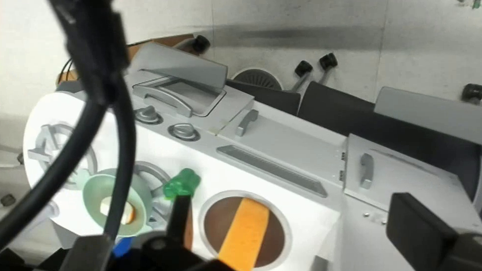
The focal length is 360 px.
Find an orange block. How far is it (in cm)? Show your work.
Pixel: (241, 247)
Edge pixels: (229, 229), (261, 243)
Apparent span = √((261 − 229)² + (243 − 229)²) = 35 px
Real span ≈ 5.5 cm
Distance = focal length × real span / apparent span = 360 × 5.5 / 35 = 56.6 cm
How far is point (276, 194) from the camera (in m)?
0.571
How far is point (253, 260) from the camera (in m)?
0.564
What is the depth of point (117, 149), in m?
0.637
